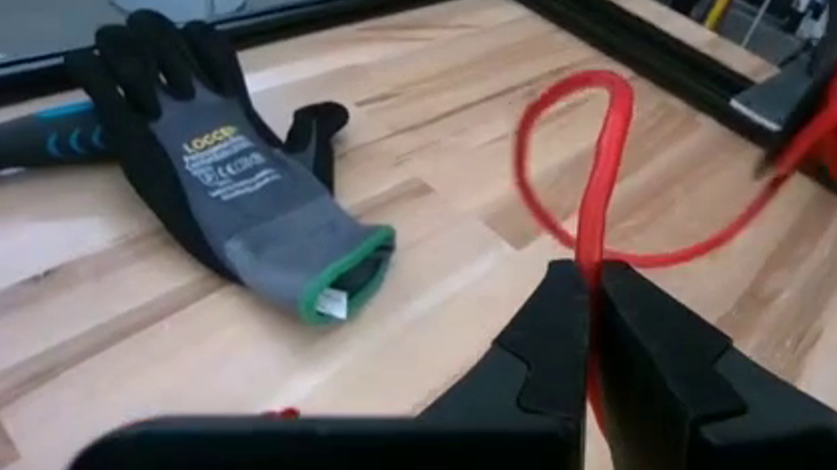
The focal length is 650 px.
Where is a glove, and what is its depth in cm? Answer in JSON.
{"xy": [229, 175], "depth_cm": 36.1}
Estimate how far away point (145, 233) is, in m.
0.343
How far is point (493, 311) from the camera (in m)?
0.359
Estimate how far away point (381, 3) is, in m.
0.593
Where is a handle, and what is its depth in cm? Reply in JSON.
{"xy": [7, 141], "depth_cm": 33.5}
